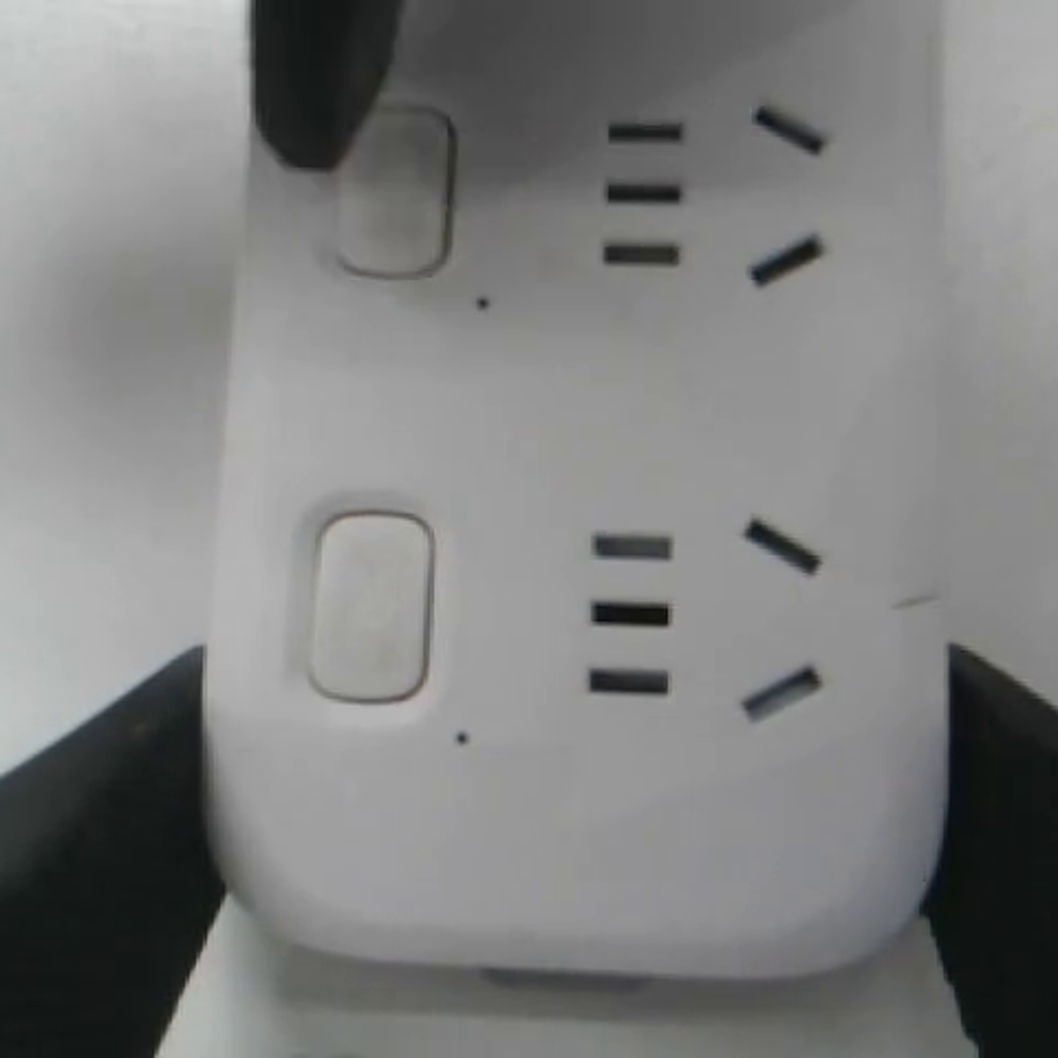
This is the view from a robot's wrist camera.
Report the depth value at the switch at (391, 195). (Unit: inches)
I'd say 4.2 inches.
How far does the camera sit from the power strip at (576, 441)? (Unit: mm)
The camera is 100 millimetres from the power strip at (576, 441).
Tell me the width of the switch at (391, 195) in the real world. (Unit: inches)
0.5 inches, roughly.
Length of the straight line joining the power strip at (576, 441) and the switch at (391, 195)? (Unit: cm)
Best guess: 3.0 centimetres.
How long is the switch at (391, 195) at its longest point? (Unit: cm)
Roughly 1.7 centimetres at its longest.
